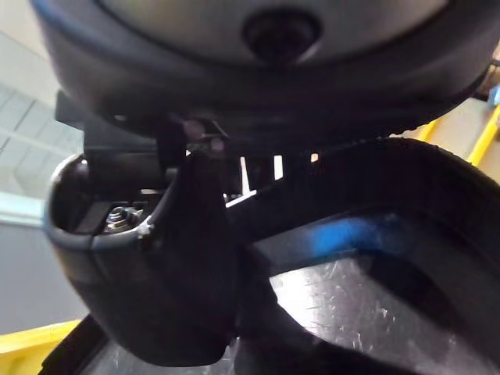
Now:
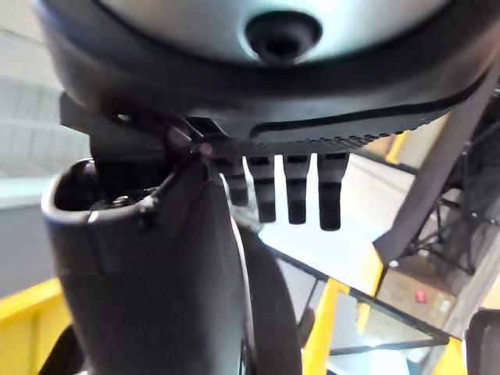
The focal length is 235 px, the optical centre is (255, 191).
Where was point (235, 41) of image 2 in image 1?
moved
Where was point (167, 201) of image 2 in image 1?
on the gripper
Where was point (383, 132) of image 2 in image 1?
on the gripper
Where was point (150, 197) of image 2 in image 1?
moved
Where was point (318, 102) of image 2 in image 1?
moved
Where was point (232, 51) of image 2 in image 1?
moved
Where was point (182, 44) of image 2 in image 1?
on the gripper
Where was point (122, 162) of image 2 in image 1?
moved
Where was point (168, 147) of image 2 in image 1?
on the gripper
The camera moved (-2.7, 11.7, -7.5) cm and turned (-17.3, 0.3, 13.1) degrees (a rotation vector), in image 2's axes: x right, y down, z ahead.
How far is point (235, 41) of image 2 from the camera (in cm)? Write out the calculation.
Same point in image 1: it moved, so can't triangulate
Depth by eye ≈ 4.8 cm
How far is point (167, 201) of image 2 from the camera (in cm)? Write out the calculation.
Same point in image 1: it moves with the camera, so can't triangulate
Depth by eye ≈ 5.4 cm
